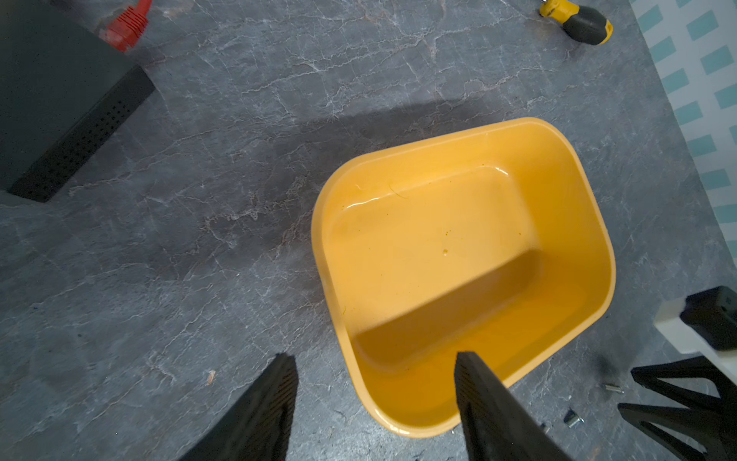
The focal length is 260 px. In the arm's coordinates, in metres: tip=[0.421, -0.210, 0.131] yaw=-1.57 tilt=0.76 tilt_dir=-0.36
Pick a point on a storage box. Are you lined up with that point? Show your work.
Storage box: at (439, 246)
Spot straight below the gripper: (343, 343)
Offset right in the picture ≈ 0.103 m
Offset up in the picture ≈ 0.062 m
Picture right, in the arm's axes = (cos(yaw), sin(yaw)) = (cos(-1.57), sin(-1.57)) = (0.001, -1.000)
Picture up, in the arm's axes = (-sin(yaw), cos(yaw)) = (1.000, 0.001)
Move = offset right × picture right + offset up × picture up = 0.103 × (0.001, -1.000) + 0.062 × (1.000, 0.001) = (0.062, -0.103) m
Goal = tip + move = (0.421, -0.210) + (0.062, -0.103) = (0.483, -0.313) m
Distance to move = √(0.062² + (-0.103)²) = 0.120 m
Lined up (within 0.02 m)? 0.120 ≥ 0.02, so no
